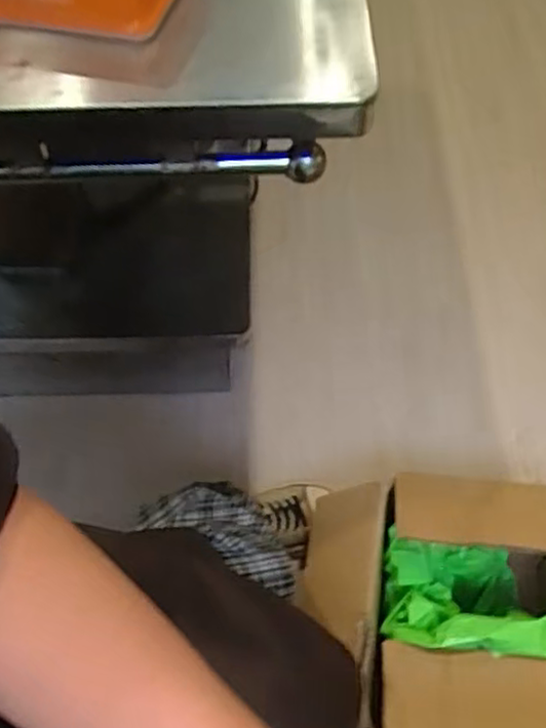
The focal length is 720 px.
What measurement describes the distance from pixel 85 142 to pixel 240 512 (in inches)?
13.72

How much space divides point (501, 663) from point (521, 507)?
164 millimetres

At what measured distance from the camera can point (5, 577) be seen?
0.30 meters

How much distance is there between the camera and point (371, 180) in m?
1.18

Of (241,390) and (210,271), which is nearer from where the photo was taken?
(210,271)

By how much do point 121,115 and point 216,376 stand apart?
26.51 inches

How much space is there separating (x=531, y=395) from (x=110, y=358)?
0.68 m

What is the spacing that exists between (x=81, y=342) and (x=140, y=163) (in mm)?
498

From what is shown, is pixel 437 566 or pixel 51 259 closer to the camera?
pixel 437 566

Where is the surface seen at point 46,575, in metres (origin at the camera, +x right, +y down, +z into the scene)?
(-0.098, 0.091, 0.301)

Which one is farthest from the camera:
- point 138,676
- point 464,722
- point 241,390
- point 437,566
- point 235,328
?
point 241,390

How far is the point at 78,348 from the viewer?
997 mm

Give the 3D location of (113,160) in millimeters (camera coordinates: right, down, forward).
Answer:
(-116, -147, 528)

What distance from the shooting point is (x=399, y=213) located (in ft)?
3.92

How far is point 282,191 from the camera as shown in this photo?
1261 millimetres

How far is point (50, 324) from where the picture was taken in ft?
3.22

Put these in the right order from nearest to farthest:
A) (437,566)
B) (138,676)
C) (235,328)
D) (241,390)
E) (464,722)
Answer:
(138,676) → (464,722) → (437,566) → (235,328) → (241,390)

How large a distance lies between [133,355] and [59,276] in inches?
6.36

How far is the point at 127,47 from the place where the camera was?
502mm

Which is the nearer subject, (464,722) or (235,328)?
(464,722)

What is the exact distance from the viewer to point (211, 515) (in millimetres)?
668

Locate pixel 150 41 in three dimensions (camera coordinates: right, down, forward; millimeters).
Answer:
(-84, -218, 499)

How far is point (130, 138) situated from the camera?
0.50 m
